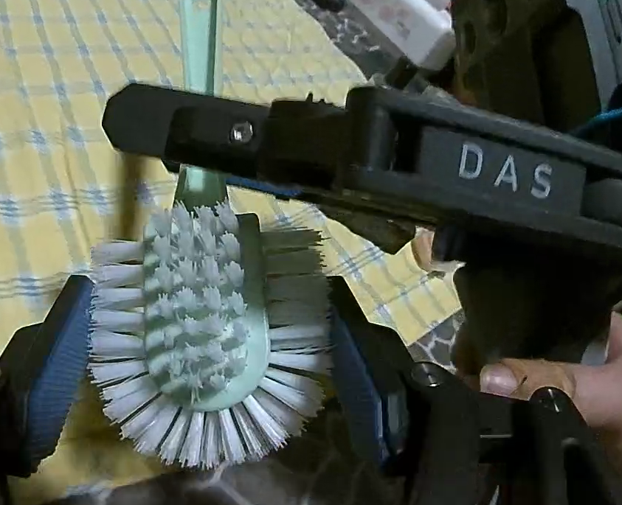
Input: Work out how far the spot at (241,470) is from the camera's viewpoint. Use cm. No need to be exact. Tell me briefly.
Output: 20 cm or so.
Input: How far away from the viewer does the spot at (262,72) sit? Use cm. No need to be exact. Tell me briefly.
Output: The spot at (262,72) sits about 40 cm away.
Input: what depth is the spot at (7,295) at
Use cm. No need to be exact. Tell me briefly.
Output: I'd say 18 cm.
